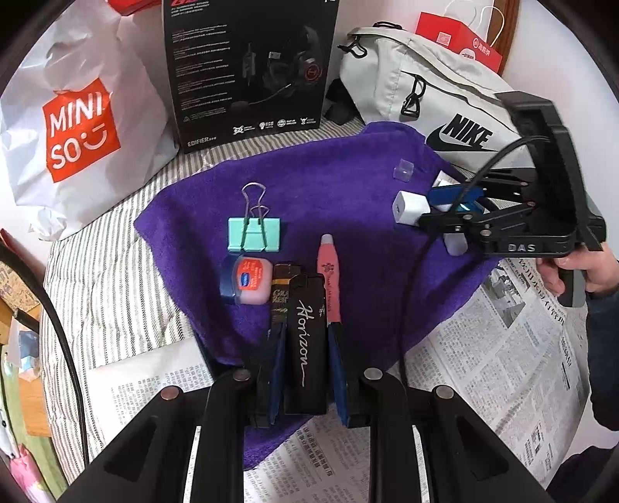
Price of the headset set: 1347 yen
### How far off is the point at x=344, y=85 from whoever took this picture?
0.303 m.

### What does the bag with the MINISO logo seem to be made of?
It seems to be made of plastic.

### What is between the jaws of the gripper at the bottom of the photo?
A black case with "Horizon" written on it is between the jaws.

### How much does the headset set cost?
1347 yen

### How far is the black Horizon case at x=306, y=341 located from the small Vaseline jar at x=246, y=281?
0.063 m.

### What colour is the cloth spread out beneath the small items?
The cloth is purple.

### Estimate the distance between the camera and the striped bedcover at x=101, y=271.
0.172 m.

